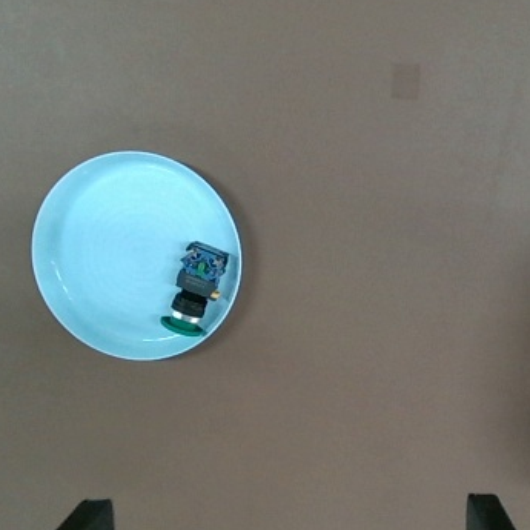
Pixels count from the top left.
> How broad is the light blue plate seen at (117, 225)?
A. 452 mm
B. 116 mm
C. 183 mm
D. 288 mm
C. 183 mm
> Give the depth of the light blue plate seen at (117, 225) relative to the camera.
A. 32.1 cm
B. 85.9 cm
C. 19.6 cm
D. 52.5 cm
D. 52.5 cm
